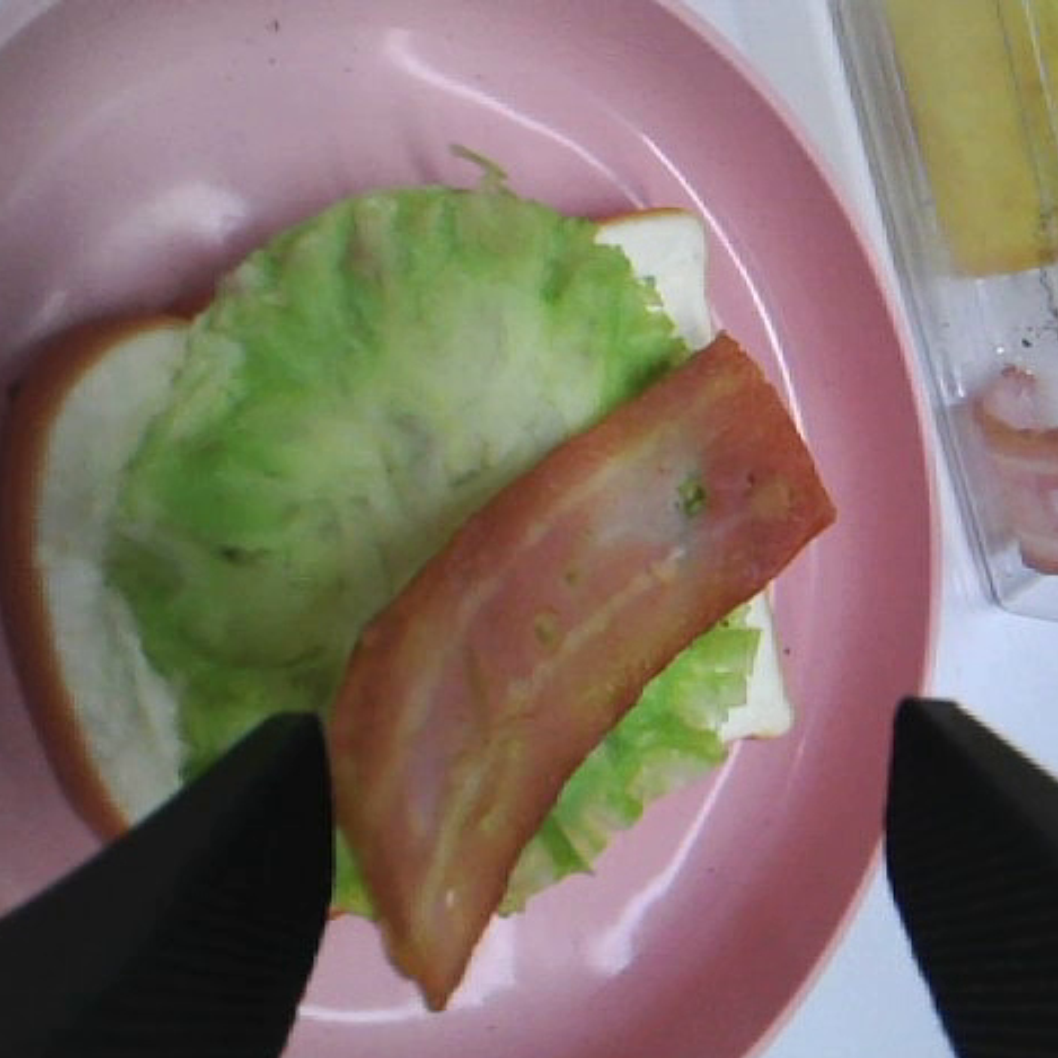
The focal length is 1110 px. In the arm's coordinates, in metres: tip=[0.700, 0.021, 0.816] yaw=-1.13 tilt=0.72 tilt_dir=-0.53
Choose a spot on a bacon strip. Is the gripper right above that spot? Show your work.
Bacon strip: at (524, 641)
Spot straight below the gripper: (423, 725)
Offset right in the picture ≈ 0.020 m
Offset up in the picture ≈ 0.010 m
Picture right, in the arm's axes = (cos(yaw), sin(yaw)) = (cos(-1.13), sin(-1.13)) = (0.427, -0.904)
Picture up, in the arm's axes = (-sin(yaw), cos(yaw)) = (0.904, 0.427)
Move = offset right × picture right + offset up × picture up = 0.020 × (0.427, -0.904) + 0.010 × (0.904, 0.427) = (0.018, -0.014) m
Goal = tip + move = (0.700, 0.021) + (0.018, -0.014) = (0.718, 0.007) m
Distance to move = √(0.018² + (-0.014)²) = 0.023 m
Lined up (within 0.02 m)? 0.023 ≥ 0.02, so no
